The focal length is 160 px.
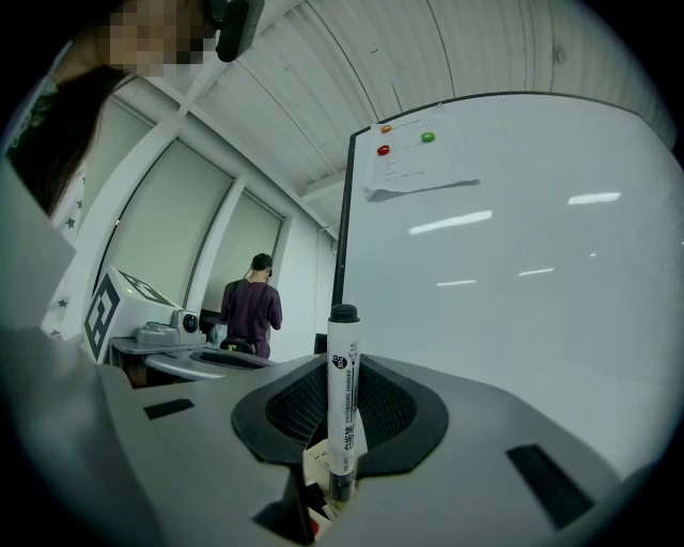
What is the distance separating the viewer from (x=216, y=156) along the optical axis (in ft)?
3.583

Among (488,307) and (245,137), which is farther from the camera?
(245,137)

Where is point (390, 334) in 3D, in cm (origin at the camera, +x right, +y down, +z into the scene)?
(5.7, 7.6, 18.3)

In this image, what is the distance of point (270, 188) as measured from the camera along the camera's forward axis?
150.4cm

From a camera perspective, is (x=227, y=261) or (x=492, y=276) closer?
(x=492, y=276)

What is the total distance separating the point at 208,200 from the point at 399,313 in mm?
1772

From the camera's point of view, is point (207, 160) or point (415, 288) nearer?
point (415, 288)

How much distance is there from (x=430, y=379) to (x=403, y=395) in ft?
0.054

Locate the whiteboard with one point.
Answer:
(513, 268)

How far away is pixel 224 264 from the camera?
126.6cm

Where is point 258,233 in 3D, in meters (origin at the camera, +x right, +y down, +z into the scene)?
(-0.872, -0.392, 1.521)

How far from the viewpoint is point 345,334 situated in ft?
0.268

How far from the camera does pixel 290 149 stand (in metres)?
1.298

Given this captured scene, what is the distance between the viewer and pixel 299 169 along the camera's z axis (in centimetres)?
149.1

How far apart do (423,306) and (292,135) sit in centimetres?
174.3

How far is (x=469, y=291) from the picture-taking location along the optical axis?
141 mm

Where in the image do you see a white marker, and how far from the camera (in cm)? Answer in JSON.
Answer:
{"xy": [342, 399], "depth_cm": 8.0}

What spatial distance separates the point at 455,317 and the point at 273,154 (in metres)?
1.878

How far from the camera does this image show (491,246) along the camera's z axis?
133mm
